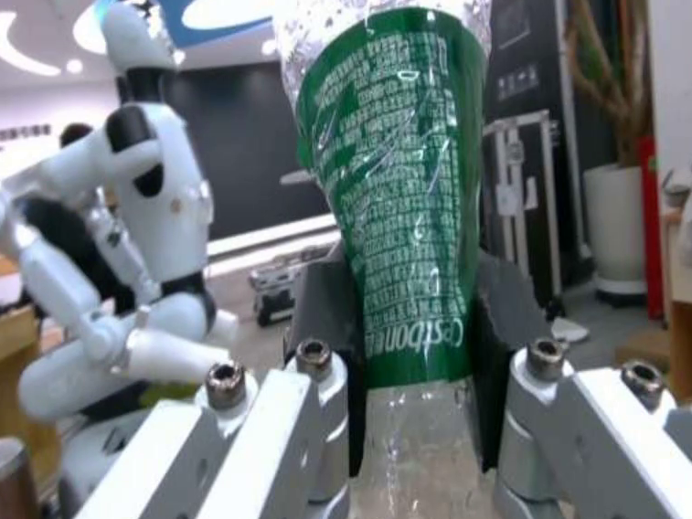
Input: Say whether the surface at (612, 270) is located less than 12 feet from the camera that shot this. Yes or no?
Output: Yes.
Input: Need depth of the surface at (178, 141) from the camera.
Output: 4.1 feet.
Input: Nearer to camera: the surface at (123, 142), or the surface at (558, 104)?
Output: The surface at (123, 142).
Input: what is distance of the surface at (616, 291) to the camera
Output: 6.3 feet.
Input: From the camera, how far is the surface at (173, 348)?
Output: 3.7 feet.
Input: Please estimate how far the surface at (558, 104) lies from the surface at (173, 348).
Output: 6.3 feet.
